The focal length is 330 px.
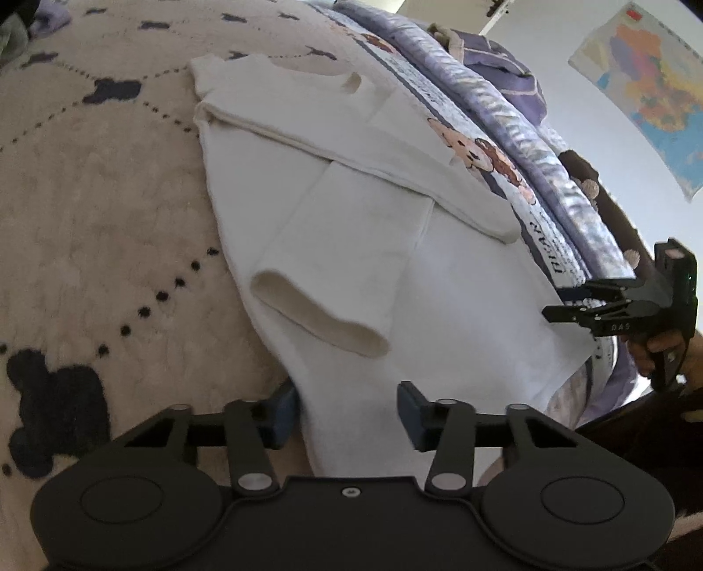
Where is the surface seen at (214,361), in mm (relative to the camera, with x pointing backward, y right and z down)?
(-144, -65, 25)

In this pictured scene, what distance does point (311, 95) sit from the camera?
316mm

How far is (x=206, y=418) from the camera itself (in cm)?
8.7

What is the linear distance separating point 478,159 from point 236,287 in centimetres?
47.3

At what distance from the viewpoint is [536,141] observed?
58.7 centimetres

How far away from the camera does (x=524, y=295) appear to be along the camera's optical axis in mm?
315

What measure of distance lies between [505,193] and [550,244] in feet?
0.360

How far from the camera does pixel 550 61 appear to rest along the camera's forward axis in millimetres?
1248

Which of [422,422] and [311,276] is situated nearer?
[422,422]

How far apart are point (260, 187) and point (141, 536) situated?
211 millimetres

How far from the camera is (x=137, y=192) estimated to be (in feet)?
0.539

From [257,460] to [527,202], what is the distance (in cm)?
58.8

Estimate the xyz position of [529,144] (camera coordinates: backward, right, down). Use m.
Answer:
(-0.585, 0.385, -0.360)

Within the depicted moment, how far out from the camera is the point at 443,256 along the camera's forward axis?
0.895 ft

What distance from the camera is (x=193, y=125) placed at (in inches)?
8.52

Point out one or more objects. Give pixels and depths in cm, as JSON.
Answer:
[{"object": "white t-shirt", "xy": [352, 220], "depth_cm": 23.4}]

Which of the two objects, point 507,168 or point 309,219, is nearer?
point 309,219

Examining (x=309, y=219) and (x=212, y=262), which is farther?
(x=309, y=219)
